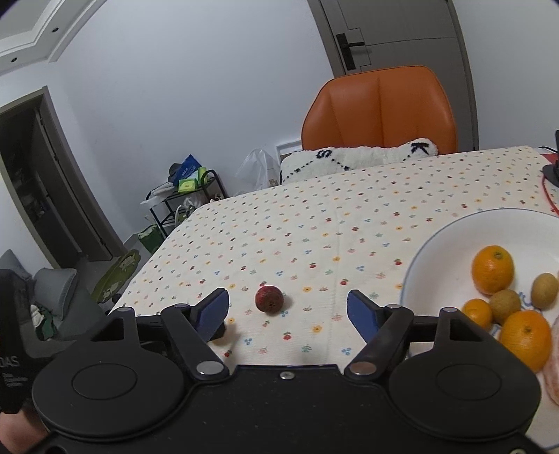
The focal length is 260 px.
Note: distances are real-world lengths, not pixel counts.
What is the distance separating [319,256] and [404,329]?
0.21 m

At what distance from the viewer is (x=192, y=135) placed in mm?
1777

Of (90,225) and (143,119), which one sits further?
(90,225)

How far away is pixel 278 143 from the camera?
1.71 m

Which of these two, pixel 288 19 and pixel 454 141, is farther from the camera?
pixel 288 19

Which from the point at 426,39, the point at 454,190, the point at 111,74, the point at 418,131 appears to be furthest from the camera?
the point at 111,74

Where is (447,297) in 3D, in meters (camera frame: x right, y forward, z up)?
(0.126, 0.173, -0.053)

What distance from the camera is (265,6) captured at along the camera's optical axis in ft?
3.82

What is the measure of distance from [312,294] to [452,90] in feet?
5.57

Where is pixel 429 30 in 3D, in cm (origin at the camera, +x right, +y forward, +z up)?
(85.1, 104.1, 119.9)

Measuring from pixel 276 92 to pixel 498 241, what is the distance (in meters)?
1.62

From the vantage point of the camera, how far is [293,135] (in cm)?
165.8

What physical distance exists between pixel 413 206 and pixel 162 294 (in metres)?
0.35

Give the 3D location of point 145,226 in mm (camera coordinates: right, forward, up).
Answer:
(-1478, 2428, 44)

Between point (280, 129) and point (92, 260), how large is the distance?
2791 millimetres

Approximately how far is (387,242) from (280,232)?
0.15 m

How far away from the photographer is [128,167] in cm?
204.6

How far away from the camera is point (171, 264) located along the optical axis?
38.5 cm

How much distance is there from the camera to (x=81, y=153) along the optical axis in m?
1.95

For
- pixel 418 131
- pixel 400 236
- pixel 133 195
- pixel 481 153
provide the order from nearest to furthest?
pixel 400 236, pixel 481 153, pixel 418 131, pixel 133 195

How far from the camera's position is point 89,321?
3.699 feet

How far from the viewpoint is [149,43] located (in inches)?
53.70

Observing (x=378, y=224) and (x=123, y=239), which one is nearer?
(x=378, y=224)
